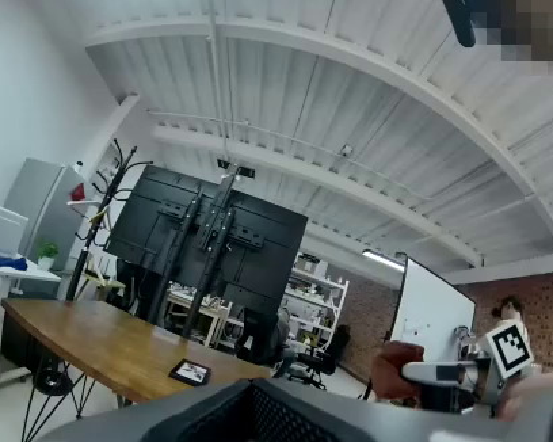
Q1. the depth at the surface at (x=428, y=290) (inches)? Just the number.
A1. 54.9

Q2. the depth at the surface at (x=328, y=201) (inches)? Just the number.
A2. 128.9

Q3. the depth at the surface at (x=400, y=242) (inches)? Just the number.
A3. 136.2

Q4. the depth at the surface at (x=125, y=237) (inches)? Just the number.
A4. 43.1

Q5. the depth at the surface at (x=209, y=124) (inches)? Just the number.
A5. 100.4

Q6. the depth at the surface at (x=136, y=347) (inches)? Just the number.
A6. 19.7

